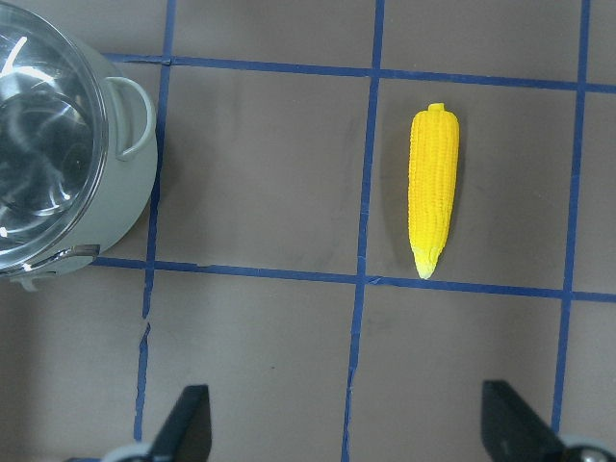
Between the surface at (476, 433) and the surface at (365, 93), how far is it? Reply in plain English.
The straight-line distance between the surface at (365, 93) and the surface at (476, 433) is 41.6 cm.
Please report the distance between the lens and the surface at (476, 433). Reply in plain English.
Seen from the camera, the surface at (476, 433) lies at a depth of 52.0 cm.
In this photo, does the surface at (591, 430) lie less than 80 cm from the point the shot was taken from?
Yes.
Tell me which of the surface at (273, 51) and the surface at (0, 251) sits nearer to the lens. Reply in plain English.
The surface at (273, 51) and the surface at (0, 251) differ in depth, and the closer of them is the surface at (0, 251).
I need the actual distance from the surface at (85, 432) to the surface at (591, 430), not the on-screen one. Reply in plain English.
Going straight from the surface at (85, 432) to the surface at (591, 430) covers 59.5 cm.
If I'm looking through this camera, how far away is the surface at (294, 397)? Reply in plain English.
The image puts the surface at (294, 397) at a depth of 52.4 cm.
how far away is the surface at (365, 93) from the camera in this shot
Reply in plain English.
Measured from the camera, the surface at (365, 93) is 51.6 cm away.
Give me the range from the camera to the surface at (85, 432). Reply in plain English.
The z-distance from the camera to the surface at (85, 432) is 53.0 cm.
